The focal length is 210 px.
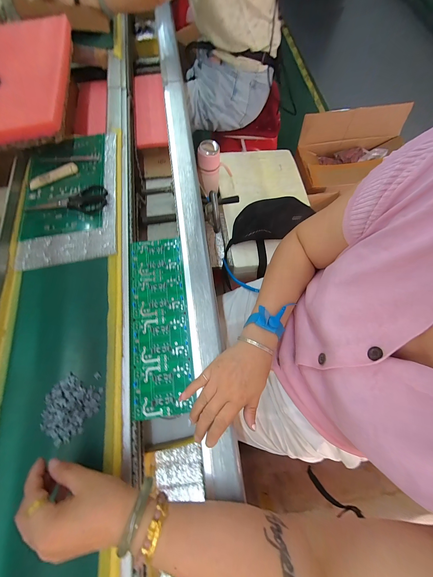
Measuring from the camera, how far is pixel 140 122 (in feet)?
1.817

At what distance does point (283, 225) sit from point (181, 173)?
0.315m

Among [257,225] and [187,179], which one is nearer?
[187,179]

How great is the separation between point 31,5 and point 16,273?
71.1cm

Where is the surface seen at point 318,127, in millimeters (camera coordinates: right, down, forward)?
(463, -731, 966)

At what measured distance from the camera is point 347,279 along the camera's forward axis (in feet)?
0.802

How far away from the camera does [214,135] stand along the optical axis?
902 mm

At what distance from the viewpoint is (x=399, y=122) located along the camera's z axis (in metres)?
0.974

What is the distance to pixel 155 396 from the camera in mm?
313

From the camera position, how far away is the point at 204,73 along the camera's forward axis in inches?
30.11

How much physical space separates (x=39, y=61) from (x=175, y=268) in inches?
21.58

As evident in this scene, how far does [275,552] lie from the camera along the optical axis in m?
0.216

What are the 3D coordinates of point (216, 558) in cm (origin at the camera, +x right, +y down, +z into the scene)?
(0.0, 26.0, 20.6)

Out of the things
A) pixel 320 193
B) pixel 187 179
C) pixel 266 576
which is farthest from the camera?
pixel 320 193

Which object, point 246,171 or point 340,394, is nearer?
point 340,394

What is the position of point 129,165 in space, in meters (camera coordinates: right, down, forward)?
(-0.190, -0.268, 0.464)

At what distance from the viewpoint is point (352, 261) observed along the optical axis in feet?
0.808

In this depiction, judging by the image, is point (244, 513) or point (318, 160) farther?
point (318, 160)

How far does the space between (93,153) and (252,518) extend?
64.5cm

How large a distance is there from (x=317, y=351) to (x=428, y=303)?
0.452 ft

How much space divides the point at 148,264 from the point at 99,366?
0.593ft

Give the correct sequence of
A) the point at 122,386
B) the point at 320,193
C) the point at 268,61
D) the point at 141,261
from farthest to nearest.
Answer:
the point at 320,193 → the point at 268,61 → the point at 141,261 → the point at 122,386

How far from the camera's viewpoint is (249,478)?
0.650 m
